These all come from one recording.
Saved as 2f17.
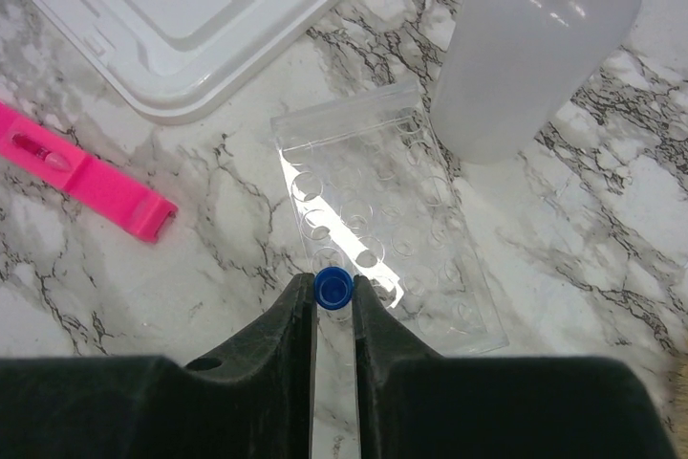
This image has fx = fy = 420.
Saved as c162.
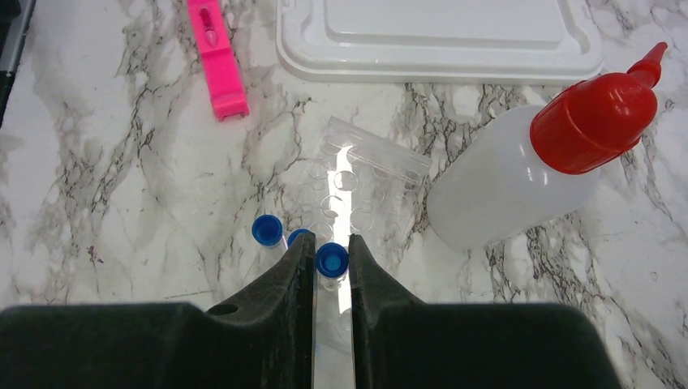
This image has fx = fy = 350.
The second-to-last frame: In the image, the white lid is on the left.
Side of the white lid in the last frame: right.
